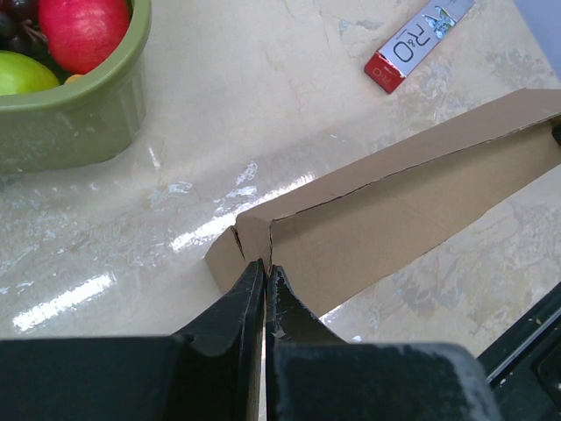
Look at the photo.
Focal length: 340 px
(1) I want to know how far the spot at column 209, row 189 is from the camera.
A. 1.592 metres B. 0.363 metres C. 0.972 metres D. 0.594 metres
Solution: B.
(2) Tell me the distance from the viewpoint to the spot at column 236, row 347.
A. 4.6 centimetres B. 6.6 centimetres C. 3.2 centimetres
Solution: B.
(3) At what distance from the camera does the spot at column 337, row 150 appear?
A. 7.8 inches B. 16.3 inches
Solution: B.
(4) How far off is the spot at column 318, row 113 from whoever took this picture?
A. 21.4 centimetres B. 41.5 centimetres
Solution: B.
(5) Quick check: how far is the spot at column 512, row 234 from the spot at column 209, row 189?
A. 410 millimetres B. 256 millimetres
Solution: A.
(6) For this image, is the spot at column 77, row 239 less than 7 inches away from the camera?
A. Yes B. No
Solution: B.
